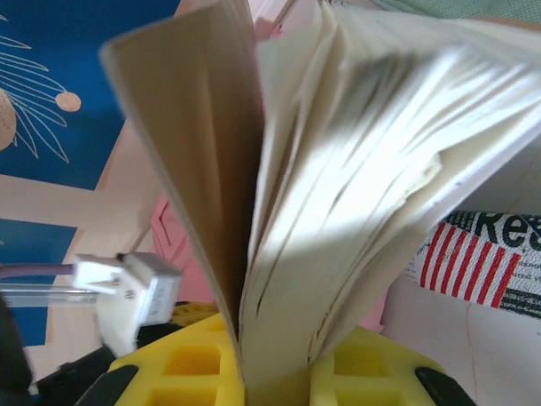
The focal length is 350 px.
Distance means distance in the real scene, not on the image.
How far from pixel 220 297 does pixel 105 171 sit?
68.6 centimetres

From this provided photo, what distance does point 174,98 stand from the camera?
5.9 cm

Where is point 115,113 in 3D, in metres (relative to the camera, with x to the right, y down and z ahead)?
(-0.258, -0.149, 0.578)

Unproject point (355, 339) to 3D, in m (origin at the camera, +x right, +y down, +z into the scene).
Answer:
(0.018, 0.029, 0.074)

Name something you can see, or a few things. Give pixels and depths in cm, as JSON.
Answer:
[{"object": "flag-striped packet", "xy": [486, 266], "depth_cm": 21.4}, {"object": "book", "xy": [362, 168], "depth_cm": 5.4}]

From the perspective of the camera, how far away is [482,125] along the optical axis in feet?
0.172

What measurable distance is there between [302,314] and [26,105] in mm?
623

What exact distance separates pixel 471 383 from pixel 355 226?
248 mm

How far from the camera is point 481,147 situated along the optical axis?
0.054m

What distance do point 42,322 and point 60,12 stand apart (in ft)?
2.435

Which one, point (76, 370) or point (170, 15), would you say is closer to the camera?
point (76, 370)

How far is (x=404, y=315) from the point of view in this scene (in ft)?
0.926

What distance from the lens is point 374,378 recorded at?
60 mm

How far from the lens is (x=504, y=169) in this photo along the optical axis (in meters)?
0.241

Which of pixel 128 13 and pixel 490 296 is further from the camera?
pixel 128 13

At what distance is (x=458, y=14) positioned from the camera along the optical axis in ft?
0.636

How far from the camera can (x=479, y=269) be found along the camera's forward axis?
217mm

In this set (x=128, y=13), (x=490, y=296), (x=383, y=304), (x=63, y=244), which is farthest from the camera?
(x=63, y=244)
